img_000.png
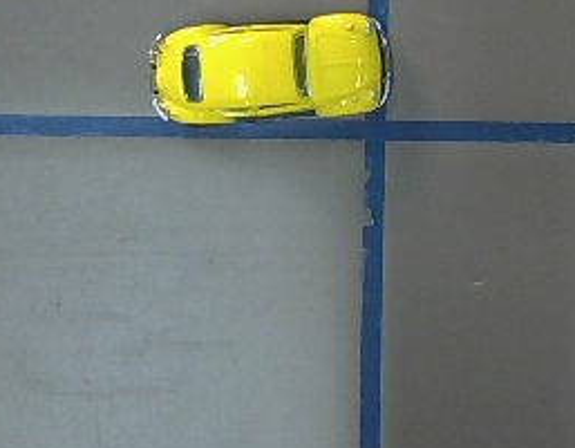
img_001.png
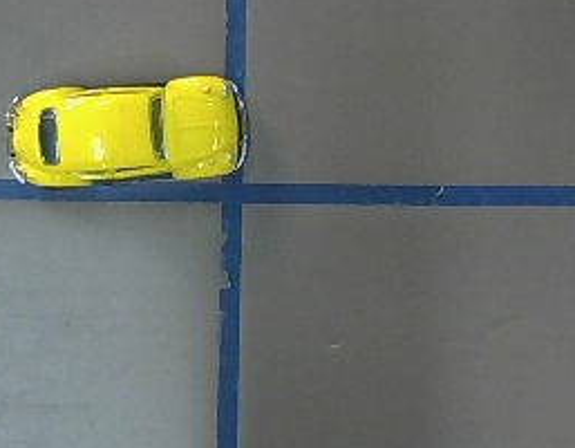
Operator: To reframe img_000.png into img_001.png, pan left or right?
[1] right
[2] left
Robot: 1
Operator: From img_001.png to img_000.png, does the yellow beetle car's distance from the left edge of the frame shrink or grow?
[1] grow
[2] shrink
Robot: 1
